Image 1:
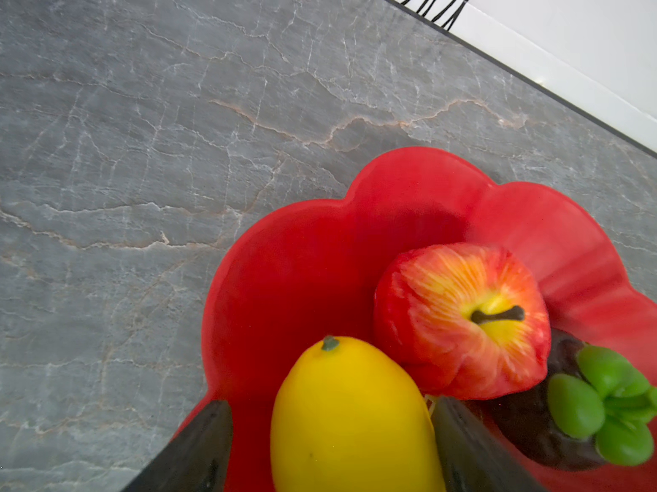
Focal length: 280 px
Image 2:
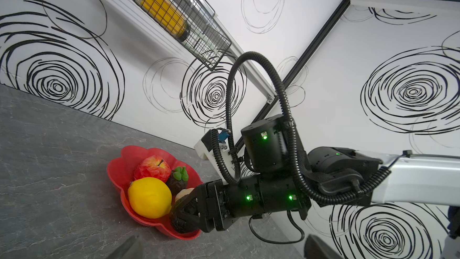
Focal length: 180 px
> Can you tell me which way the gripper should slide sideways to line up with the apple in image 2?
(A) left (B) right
A
